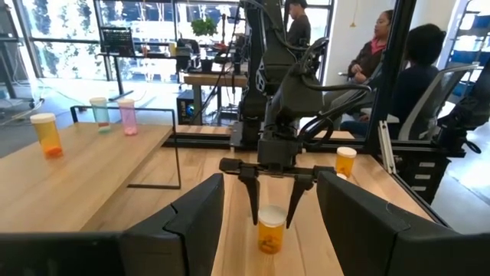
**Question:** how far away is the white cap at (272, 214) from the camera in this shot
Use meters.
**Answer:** Approximately 0.386 m.

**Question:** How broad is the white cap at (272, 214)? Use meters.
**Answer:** Approximately 0.043 m.

